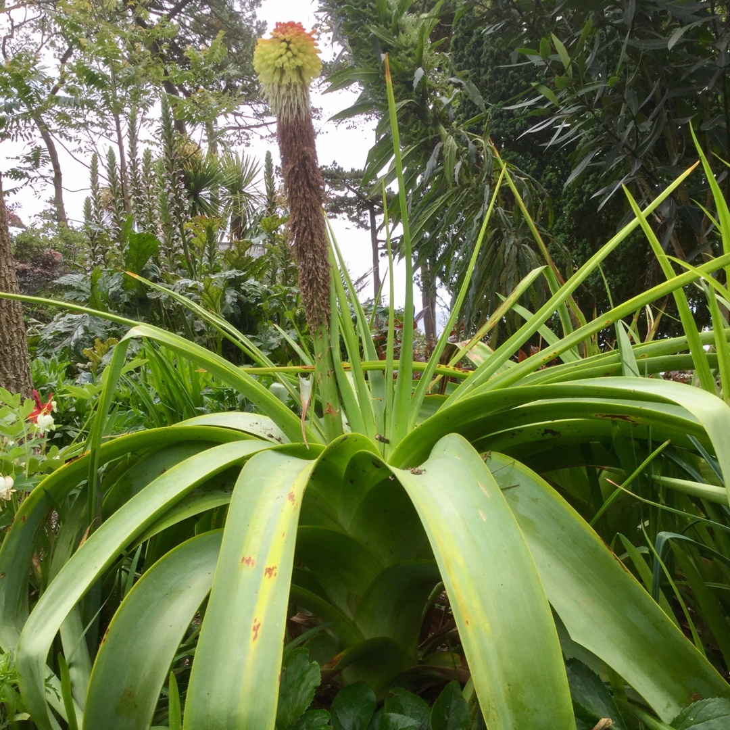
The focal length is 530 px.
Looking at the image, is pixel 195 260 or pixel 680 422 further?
pixel 195 260

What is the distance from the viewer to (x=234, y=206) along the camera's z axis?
709 centimetres

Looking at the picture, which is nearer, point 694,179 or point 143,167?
point 694,179

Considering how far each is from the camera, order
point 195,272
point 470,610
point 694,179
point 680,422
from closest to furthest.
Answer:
1. point 470,610
2. point 680,422
3. point 694,179
4. point 195,272

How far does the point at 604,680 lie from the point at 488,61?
5.35 m

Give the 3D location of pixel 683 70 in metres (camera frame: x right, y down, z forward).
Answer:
(1.30, -1.21, 2.18)

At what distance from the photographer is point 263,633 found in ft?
1.22

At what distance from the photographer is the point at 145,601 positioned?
508 mm

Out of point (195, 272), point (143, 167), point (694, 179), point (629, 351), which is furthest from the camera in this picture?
point (143, 167)

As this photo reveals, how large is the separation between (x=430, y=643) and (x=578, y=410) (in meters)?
0.40

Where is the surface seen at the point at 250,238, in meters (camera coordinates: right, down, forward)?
(-1.16, -1.27, 5.37)

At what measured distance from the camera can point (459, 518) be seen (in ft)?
1.45

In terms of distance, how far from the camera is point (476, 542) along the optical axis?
0.42 metres

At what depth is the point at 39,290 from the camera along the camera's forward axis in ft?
32.2

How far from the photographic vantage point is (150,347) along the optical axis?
148cm

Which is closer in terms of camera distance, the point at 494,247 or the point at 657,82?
the point at 657,82

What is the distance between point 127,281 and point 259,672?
3910mm

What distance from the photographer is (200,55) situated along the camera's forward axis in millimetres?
9461

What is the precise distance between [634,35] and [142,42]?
31.8 feet

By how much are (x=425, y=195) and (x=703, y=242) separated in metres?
1.27

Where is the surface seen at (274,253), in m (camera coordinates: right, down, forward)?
(-0.83, -1.03, 4.89)

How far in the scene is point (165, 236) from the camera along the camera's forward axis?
4.93m

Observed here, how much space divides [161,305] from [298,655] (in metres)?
3.65
